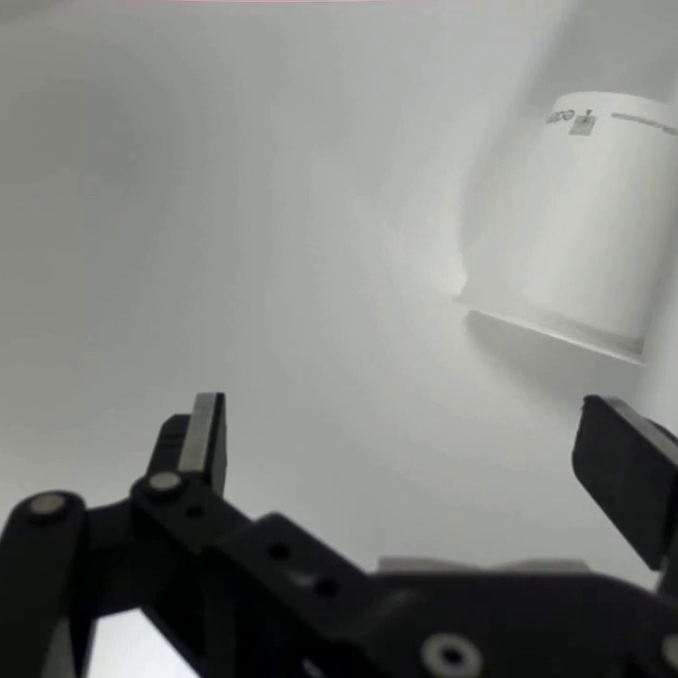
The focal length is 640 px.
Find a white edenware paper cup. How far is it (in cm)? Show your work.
Location: (567, 265)
Endpoints: (548, 334), (618, 93)
Span in pixels = √((618 − 548)² + (334 − 93)²) = 251 px
True span ≈ 8.9 cm
Depth = focal length × true span / span in pixels = 640 × 8.9 / 251 = 22.7 cm
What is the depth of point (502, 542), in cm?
34.3
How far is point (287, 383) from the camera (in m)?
0.32
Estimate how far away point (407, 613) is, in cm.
7.7
